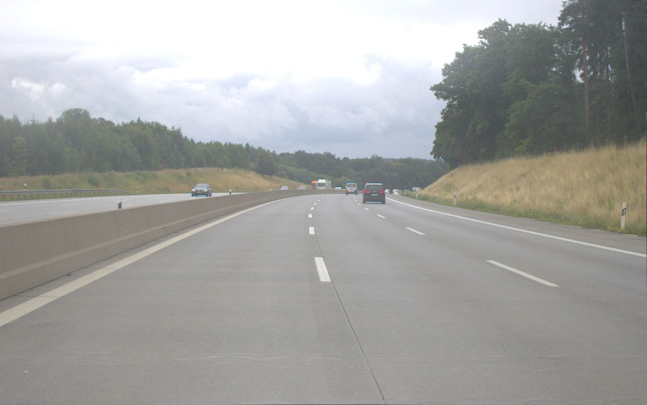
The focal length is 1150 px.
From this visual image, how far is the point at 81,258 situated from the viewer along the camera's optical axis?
19308 millimetres

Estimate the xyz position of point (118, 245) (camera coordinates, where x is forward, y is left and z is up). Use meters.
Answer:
(23.07, 4.05, -0.94)

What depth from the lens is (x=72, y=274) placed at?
18300 mm

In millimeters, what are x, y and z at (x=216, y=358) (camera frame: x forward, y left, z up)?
(10008, 913, -1377)

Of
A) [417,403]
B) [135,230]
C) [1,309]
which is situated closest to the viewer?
[417,403]

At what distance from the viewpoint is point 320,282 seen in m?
17.7

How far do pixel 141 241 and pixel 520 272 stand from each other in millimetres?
9821

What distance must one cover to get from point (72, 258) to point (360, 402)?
1128cm

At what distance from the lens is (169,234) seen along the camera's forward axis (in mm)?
31367

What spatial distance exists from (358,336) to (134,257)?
1172cm

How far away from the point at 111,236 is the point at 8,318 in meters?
10.1

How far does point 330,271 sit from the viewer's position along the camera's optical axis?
775 inches

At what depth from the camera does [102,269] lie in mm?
19627

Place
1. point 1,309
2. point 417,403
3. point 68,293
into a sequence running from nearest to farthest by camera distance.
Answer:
point 417,403 → point 1,309 → point 68,293

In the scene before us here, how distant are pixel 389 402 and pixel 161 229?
22.5 meters

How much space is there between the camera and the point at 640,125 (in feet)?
133

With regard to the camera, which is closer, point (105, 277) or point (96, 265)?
point (105, 277)

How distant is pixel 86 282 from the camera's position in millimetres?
17291

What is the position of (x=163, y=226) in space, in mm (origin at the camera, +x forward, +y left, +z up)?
(30983, 4228, -739)

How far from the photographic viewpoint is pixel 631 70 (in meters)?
40.6

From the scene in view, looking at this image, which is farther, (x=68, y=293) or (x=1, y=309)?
(x=68, y=293)

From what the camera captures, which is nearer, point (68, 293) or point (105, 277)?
point (68, 293)

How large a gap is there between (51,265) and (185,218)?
19.1 m
